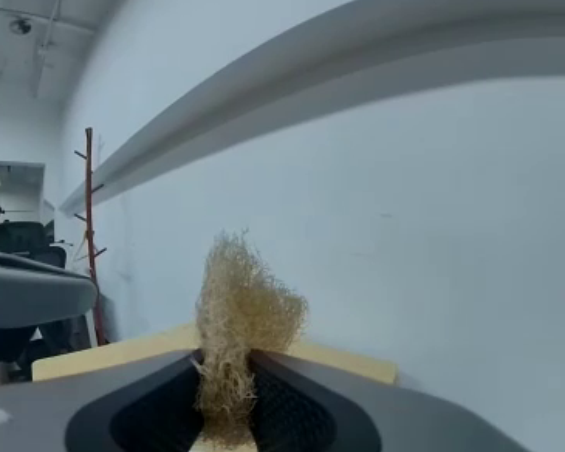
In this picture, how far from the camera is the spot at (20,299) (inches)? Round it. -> That's 3 in.
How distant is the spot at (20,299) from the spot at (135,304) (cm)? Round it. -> My estimate is 139 cm.
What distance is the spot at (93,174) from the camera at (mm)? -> It's about 1205 mm away.
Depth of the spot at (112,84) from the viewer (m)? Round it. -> The spot at (112,84) sits about 1.02 m away.
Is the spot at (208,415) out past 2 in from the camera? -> yes
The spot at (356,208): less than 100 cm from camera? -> yes
